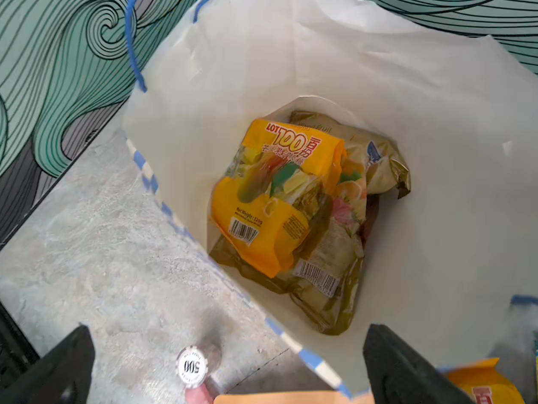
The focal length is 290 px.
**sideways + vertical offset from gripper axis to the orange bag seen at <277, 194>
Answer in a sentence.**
You'd move 64 millimeters right and 91 millimeters down.

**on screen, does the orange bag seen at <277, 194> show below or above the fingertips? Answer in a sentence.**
In the picture, the orange bag seen at <277, 194> is above the fingertips.

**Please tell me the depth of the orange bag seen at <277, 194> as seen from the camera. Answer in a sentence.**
That's 356 millimeters.

